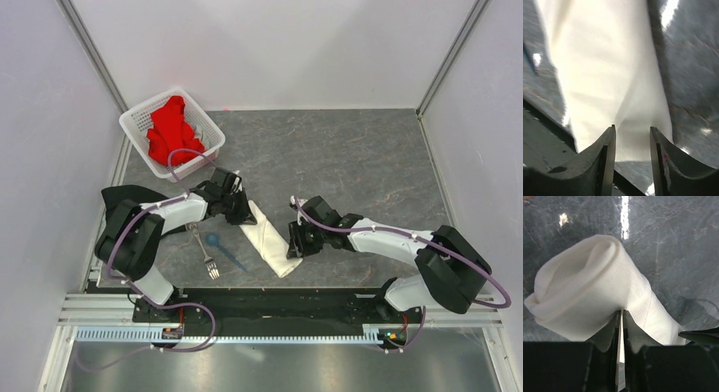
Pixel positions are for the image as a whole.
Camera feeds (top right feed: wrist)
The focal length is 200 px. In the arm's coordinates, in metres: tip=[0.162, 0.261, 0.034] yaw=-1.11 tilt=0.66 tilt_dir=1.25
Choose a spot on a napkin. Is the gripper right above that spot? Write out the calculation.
Napkin: pixel (606, 68)
Where the gripper would land: (639, 125)
Error right in the image ≈ -0.027 m
Error up in the image ≈ 0.043 m
Image right, in the arm's axes = (cos(yaw), sin(yaw)) = (cos(-1.11), sin(-1.11)) = (0.445, -0.896)
Image up, in the arm's axes = (-sin(yaw), cos(yaw)) = (0.896, 0.445)
Move = error right × image right + error up × image up = -0.027 × (0.445, -0.896) + 0.043 × (0.896, 0.445) = (0.027, 0.043) m
New position = tip + move = (0.162, 0.261) + (0.027, 0.043) = (0.189, 0.304) m
Length of the move = √(0.027² + 0.043²) = 0.051 m
Lined up (within 0.02 m)? 0.051 ≥ 0.02, so no
